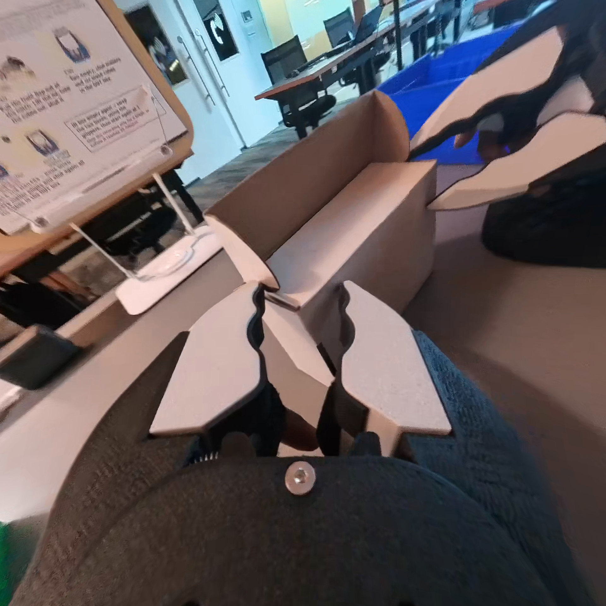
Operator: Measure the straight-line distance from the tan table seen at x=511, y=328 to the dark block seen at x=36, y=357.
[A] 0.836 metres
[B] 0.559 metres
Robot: [B]
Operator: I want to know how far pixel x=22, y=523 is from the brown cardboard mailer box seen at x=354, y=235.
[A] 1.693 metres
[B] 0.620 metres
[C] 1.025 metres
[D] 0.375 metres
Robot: [D]
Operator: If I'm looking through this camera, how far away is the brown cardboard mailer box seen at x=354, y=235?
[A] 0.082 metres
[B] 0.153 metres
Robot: [B]
